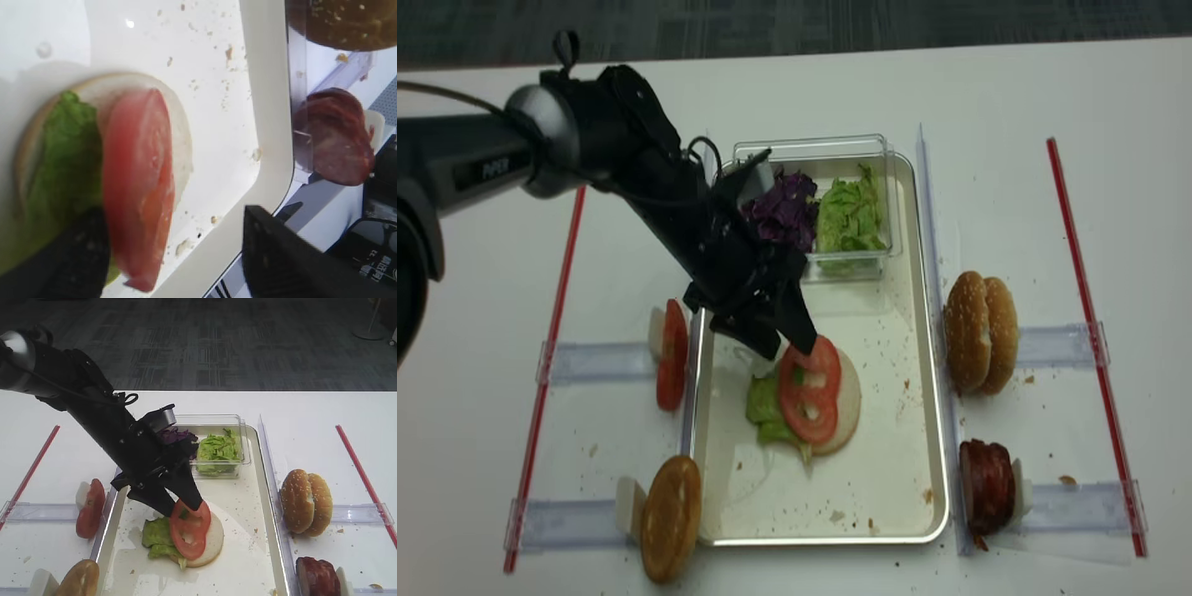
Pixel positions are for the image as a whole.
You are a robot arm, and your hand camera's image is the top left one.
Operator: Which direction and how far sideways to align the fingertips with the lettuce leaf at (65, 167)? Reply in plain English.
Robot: Relative to the jaws, the side-to-side position of the lettuce leaf at (65, 167) is 0.042m to the left.
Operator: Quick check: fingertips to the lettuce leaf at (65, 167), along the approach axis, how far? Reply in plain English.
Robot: In the pointing direction, the distance still to close between the jaws and the lettuce leaf at (65, 167) is 0.016m.
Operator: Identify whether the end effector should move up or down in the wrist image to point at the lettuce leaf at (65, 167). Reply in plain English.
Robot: For pointing at the lettuce leaf at (65, 167), the required shift in the wrist image is up.
